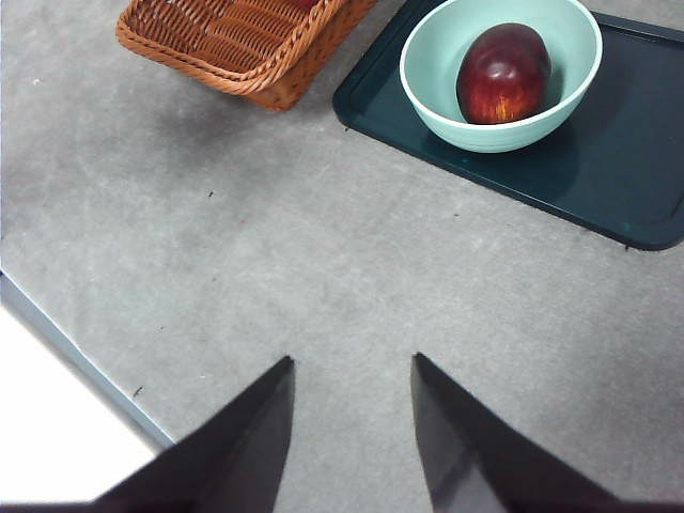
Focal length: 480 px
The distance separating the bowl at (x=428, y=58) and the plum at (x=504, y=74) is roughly 6.7 cm.
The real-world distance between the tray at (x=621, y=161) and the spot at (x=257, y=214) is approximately 25.4 cm.
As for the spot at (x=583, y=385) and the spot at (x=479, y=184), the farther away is the spot at (x=479, y=184).
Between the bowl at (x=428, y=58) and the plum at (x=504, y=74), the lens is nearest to the plum.
